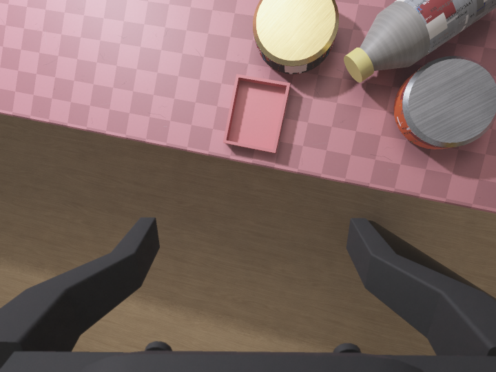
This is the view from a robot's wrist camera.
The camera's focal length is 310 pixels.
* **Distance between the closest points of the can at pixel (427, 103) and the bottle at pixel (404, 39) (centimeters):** 0.7
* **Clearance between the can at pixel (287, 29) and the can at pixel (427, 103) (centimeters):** 8.2
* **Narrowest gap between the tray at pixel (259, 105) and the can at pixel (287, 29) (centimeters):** 1.2
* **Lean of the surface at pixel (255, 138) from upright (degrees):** 90
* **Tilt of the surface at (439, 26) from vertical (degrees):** 55
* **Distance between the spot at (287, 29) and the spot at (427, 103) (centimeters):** 15.1
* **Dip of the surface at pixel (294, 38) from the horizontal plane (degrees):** 0
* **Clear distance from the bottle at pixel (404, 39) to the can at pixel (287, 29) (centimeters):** 1.7
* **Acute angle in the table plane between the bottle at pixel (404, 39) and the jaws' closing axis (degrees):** 34
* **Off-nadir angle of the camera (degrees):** 9
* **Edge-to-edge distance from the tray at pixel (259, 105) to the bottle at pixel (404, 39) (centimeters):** 5.7
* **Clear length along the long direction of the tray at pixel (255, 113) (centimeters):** 6.9
